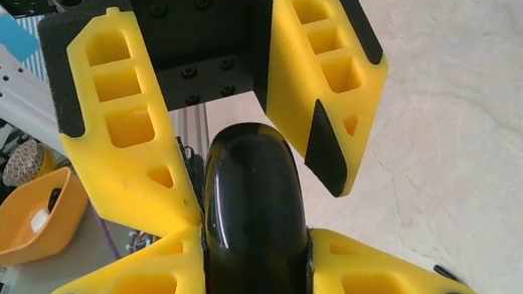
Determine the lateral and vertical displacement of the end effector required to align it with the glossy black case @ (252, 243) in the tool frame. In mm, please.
left 1 millimeter and up 19 millimeters
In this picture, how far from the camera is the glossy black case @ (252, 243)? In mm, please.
approximately 71 millimeters
